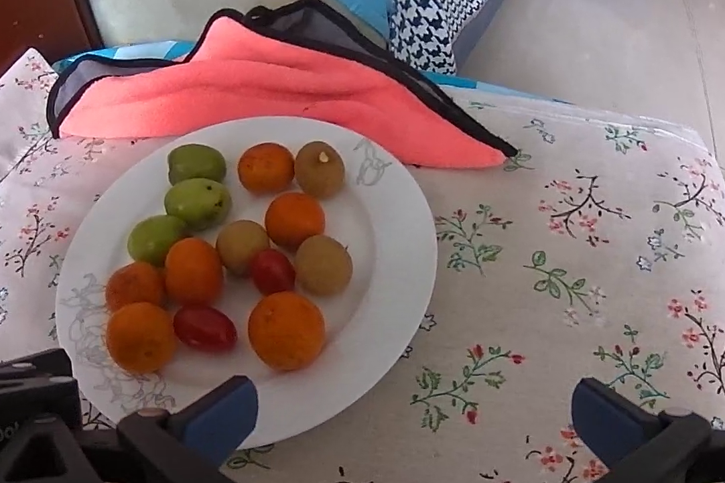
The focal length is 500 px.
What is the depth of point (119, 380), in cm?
19.6
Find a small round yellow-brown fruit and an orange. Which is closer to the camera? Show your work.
Small round yellow-brown fruit: at (240, 239), depth ≈ 22.5 cm
Orange: at (285, 329), depth ≈ 19.6 cm
Comparison: 19.6 < 22.5
Answer: orange
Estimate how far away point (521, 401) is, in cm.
21.6
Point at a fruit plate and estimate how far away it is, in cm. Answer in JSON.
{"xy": [381, 218], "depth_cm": 25.7}
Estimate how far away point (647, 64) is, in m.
0.987
